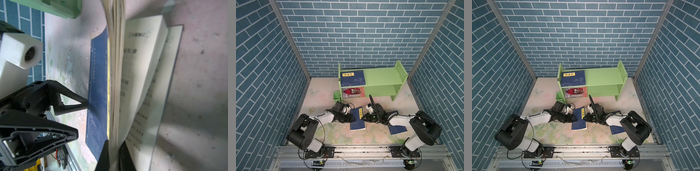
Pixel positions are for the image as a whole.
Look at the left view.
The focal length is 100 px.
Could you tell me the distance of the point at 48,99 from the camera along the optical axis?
0.159 meters

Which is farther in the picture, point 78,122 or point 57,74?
point 57,74

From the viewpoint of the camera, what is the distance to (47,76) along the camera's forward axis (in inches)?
18.85

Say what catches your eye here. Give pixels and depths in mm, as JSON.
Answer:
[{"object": "book", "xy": [98, 88], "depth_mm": 142}]

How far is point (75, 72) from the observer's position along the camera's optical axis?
0.771 ft

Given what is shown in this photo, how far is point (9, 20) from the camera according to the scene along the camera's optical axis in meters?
0.432

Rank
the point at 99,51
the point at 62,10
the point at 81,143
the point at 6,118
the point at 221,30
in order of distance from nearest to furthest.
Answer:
the point at 221,30, the point at 6,118, the point at 99,51, the point at 62,10, the point at 81,143

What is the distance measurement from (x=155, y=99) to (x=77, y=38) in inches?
8.13

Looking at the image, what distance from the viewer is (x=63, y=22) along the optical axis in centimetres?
28.3

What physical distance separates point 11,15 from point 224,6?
2.224 ft

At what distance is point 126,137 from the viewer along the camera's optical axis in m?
0.124

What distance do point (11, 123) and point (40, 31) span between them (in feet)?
1.907

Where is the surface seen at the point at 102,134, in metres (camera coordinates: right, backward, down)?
(-0.016, -0.136, 0.066)

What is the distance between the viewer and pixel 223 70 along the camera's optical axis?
65 millimetres

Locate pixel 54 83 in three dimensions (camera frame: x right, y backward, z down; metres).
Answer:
(-0.096, -0.155, -0.003)

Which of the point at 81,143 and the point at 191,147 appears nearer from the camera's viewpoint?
the point at 191,147

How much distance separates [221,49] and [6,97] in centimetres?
21.2

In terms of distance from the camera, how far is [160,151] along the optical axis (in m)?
0.094
